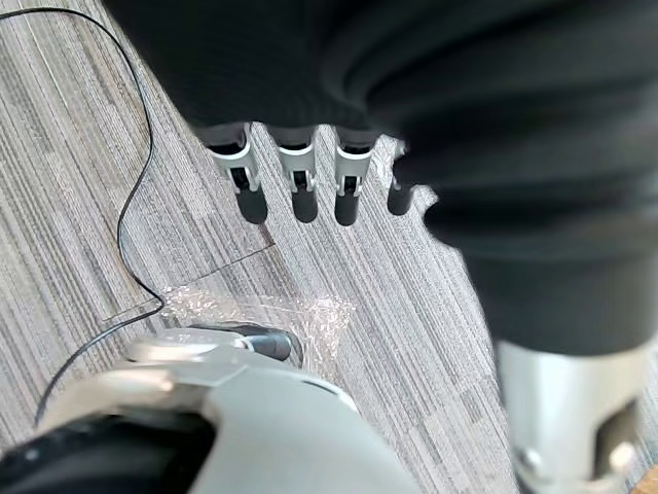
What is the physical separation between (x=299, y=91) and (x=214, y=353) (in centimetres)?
24.8

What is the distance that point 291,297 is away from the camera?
1.798ft

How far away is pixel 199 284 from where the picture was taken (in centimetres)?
52.9

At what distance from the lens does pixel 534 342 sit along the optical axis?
66 millimetres

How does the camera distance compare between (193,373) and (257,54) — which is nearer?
(257,54)

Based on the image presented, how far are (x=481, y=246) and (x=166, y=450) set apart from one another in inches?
4.70

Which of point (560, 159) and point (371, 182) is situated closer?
point (560, 159)

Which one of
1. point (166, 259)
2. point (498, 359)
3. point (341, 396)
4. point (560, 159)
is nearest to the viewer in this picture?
point (560, 159)

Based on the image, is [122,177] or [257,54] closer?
[257,54]

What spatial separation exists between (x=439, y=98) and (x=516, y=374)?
6.2 centimetres

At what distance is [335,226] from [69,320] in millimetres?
455

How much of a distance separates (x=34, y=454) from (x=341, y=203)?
167mm

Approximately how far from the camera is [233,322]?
0.53 meters

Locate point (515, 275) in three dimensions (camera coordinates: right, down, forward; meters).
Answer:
(0.035, 0.004, 0.061)

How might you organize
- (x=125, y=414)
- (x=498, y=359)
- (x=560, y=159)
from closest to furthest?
1. (x=560, y=159)
2. (x=498, y=359)
3. (x=125, y=414)

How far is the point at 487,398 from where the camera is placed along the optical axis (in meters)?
0.60

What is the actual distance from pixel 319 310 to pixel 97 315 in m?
0.36

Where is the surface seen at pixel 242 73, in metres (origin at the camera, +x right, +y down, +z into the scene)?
(-0.021, -0.041, 0.070)

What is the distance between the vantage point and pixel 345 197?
0.607 ft

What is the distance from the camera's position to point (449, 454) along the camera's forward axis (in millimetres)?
581

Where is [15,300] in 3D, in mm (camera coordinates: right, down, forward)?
(-498, 67, 478)

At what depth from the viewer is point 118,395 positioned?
0.436 feet

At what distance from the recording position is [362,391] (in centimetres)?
55.1
